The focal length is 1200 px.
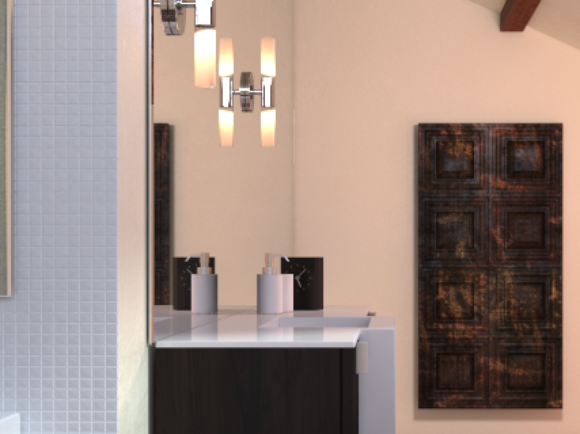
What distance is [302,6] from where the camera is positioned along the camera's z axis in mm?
5504

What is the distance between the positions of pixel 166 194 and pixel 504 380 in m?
3.27

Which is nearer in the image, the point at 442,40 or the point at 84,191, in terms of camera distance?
the point at 84,191

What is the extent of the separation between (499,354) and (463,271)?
0.40m

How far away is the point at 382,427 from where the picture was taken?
2600 millimetres

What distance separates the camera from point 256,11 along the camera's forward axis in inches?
155

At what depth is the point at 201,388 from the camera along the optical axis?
222cm

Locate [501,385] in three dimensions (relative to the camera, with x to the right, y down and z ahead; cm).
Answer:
(95, 75, 529)

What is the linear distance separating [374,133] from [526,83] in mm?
723

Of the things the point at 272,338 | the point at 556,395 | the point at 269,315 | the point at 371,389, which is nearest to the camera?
the point at 272,338

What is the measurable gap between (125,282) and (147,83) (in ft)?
1.34

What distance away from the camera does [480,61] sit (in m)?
5.42

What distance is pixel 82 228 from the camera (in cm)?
199

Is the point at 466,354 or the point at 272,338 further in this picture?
the point at 466,354

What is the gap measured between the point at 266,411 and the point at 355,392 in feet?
0.68

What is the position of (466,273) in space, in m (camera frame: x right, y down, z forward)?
(0.79, 0.25, 5.31)

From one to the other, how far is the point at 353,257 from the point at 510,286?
0.71 metres

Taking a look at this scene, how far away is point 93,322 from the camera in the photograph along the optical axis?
199 cm

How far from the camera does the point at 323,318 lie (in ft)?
10.4

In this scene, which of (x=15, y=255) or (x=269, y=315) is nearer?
(x=15, y=255)

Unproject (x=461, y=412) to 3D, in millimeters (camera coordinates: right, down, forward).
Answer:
(771, 885, 5357)

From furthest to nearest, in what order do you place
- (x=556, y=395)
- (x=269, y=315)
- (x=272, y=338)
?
(x=556, y=395) → (x=269, y=315) → (x=272, y=338)

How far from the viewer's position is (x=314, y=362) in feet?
7.23
